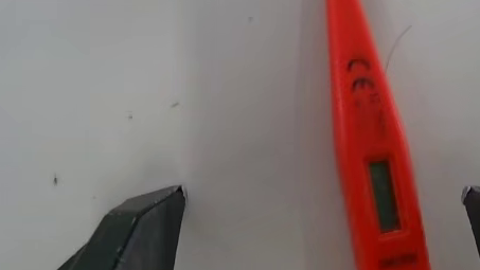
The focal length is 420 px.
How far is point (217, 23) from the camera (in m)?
0.105
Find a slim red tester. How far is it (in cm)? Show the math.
Position in the image: (379, 179)
Edges: (337, 159), (406, 146)
Apparent size = √((406 - 337)² + (159 - 146)²) = 70 px
Physical size ≈ 1.6 cm
Distance from the camera = focal length · physical size / apparent size = 420 · 1.6 / 70 = 9.6 cm
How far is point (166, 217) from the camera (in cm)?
8.8
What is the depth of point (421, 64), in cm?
10.9
